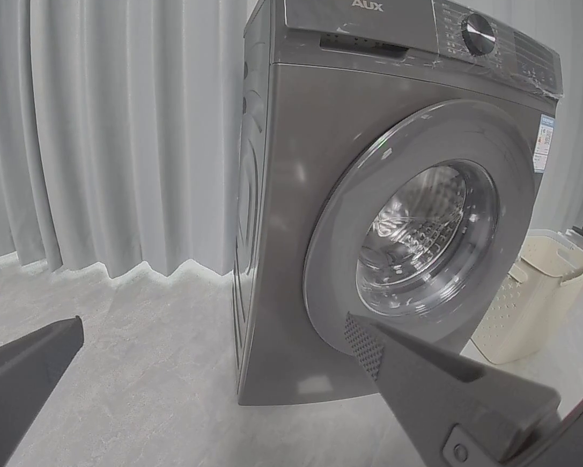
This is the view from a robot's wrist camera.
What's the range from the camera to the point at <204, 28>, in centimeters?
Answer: Roughly 62.3cm.
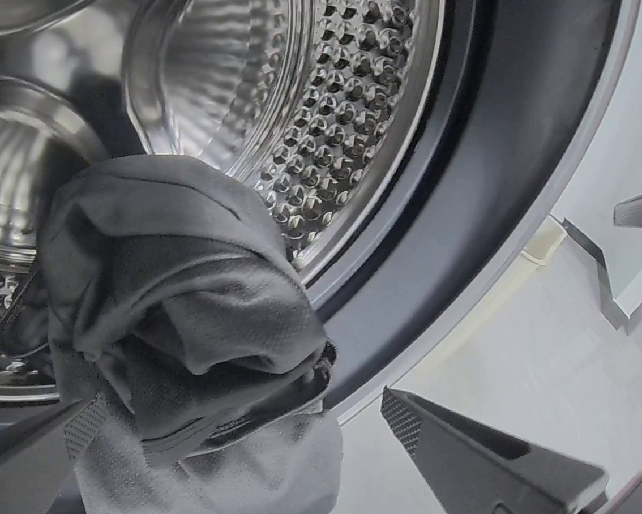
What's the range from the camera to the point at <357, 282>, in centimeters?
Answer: Roughly 18.7cm.
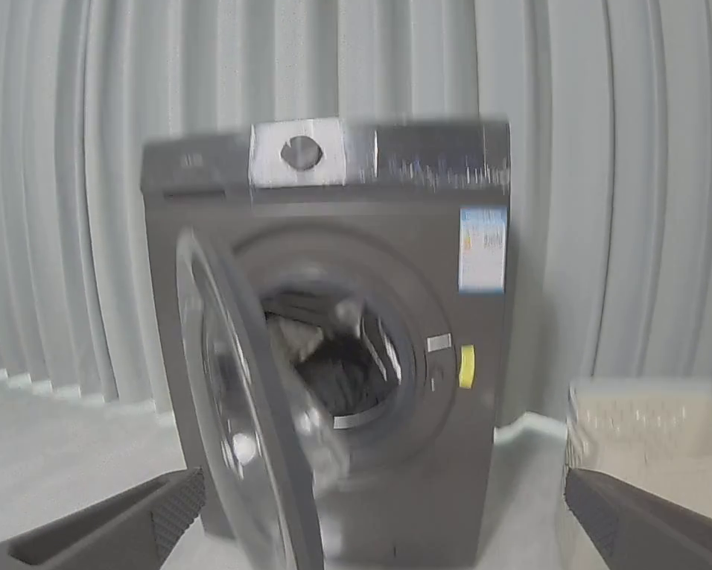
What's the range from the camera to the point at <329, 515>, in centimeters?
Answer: Roughly 68.3cm.
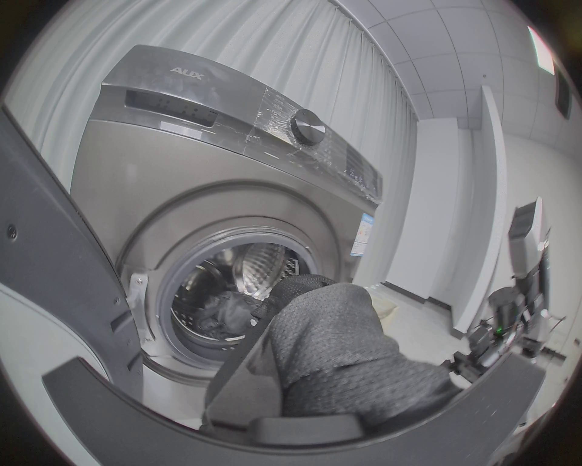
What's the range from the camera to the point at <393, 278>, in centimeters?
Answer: Roughly 213.7cm.
